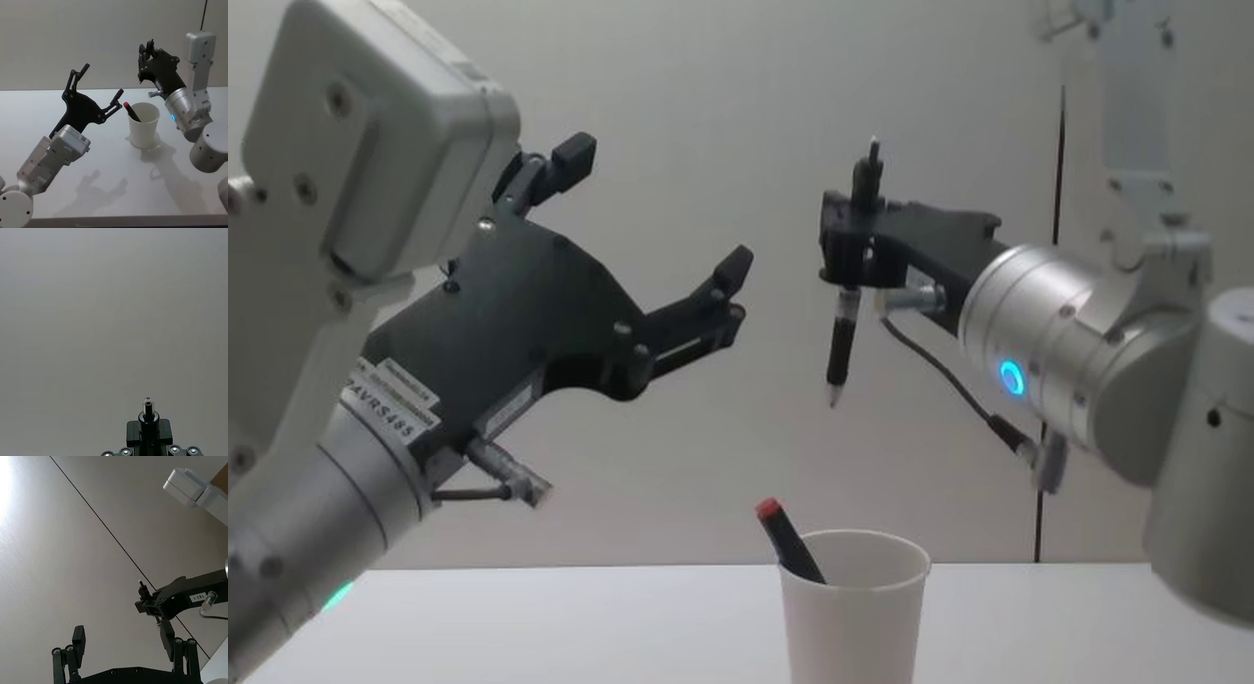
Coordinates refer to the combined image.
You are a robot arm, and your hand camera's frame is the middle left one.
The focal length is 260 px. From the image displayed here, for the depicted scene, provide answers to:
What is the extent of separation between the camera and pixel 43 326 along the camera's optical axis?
53.2 centimetres

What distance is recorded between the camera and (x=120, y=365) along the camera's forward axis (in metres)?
0.480

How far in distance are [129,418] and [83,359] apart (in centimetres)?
14.3

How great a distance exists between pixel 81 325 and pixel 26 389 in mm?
202

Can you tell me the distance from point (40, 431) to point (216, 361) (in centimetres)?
41.0

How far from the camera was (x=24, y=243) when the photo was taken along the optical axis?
1.681 ft

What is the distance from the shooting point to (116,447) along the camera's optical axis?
517mm

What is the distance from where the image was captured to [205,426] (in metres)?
0.428

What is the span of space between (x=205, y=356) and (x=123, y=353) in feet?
0.474

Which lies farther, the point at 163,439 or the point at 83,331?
the point at 83,331

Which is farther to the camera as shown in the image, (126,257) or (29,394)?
(29,394)

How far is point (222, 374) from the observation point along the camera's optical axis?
399 millimetres

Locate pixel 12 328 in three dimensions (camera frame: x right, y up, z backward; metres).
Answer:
(-0.206, 0.028, -0.565)

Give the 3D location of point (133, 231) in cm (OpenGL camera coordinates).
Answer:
(3.1, 17.8, -42.4)

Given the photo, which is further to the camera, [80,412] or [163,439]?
[80,412]

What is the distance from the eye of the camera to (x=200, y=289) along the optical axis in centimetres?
39.2

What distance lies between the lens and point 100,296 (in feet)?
1.547
